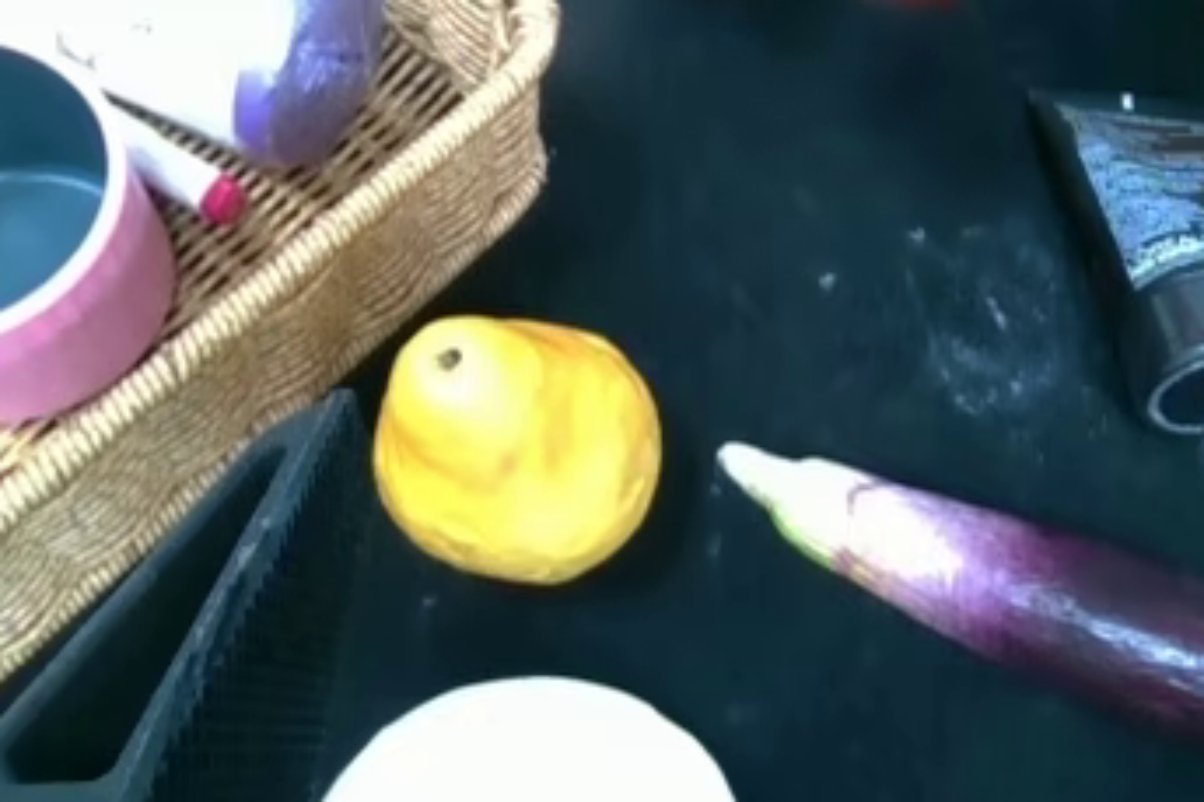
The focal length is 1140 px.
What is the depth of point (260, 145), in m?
0.30
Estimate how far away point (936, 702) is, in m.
0.32
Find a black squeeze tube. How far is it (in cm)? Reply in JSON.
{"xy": [1142, 155], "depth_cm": 36.8}
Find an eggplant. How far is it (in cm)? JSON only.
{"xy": [1125, 632], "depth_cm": 29.3}
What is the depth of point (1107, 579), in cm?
29.7
